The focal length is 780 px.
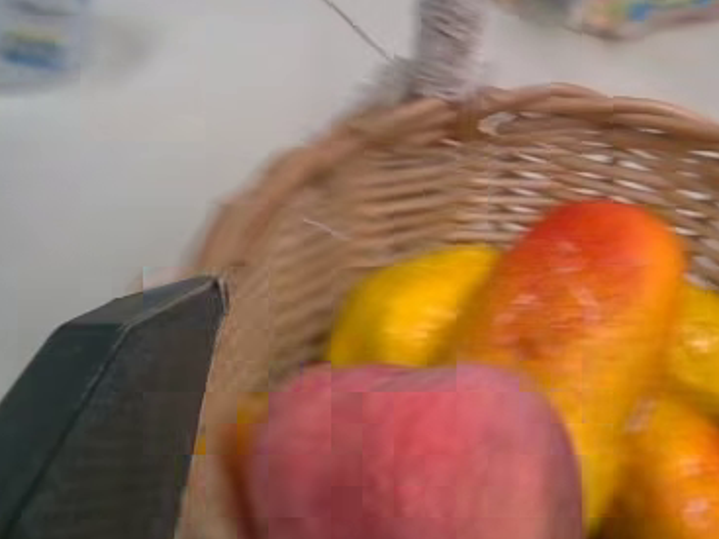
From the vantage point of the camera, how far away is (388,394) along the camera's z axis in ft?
0.475

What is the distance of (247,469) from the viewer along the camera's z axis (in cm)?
14.6

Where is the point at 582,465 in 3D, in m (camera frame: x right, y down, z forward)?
(0.050, 0.044, 0.169)

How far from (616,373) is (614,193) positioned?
8.2 centimetres

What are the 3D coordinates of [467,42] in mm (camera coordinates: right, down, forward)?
(29, -61, 204)

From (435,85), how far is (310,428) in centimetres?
11.4

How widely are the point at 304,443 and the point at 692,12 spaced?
0.503 meters

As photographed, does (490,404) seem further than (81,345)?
Yes

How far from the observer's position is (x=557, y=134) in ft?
0.761

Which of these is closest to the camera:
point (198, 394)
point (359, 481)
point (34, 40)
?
point (198, 394)

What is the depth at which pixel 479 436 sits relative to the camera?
137 mm

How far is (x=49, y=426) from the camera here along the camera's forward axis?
6.4 centimetres

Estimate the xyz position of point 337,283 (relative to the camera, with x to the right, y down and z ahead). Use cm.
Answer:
(-0.6, 0.4, 22.1)

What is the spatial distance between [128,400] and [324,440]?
0.069m

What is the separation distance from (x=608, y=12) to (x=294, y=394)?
16.60 inches

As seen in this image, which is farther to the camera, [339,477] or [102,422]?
[339,477]

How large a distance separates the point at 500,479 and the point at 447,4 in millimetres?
123

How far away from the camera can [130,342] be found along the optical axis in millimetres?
76

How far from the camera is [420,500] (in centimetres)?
12.8

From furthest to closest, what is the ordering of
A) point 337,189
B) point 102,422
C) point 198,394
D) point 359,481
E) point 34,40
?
point 34,40 → point 337,189 → point 359,481 → point 198,394 → point 102,422

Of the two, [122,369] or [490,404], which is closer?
[122,369]

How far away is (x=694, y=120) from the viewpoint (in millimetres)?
221

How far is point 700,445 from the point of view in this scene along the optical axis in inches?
7.65
